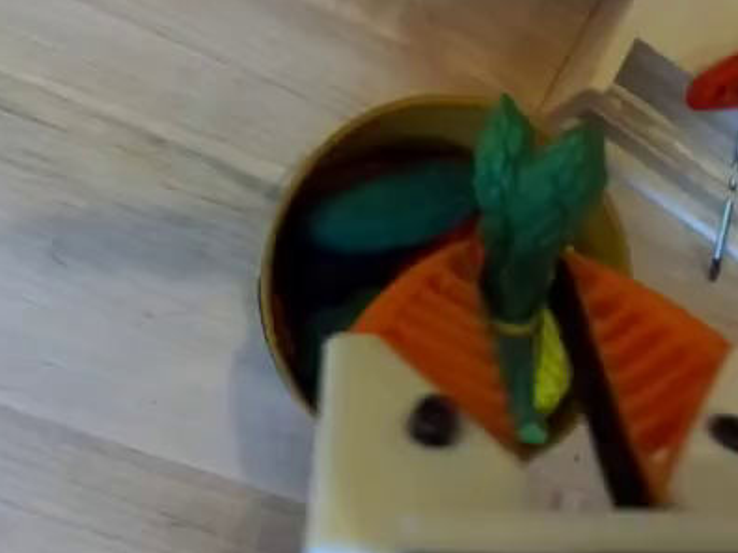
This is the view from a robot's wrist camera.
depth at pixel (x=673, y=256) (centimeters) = 39
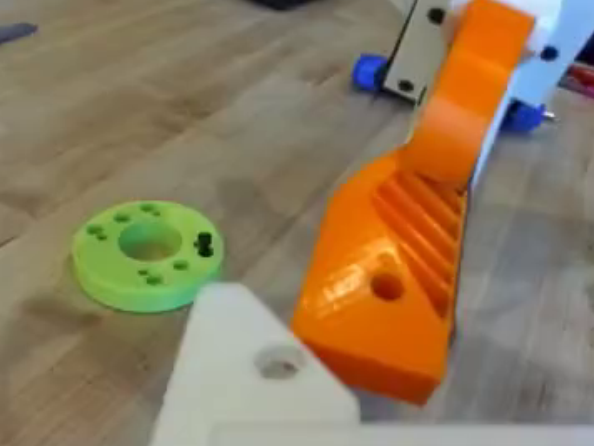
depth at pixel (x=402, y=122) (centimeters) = 62
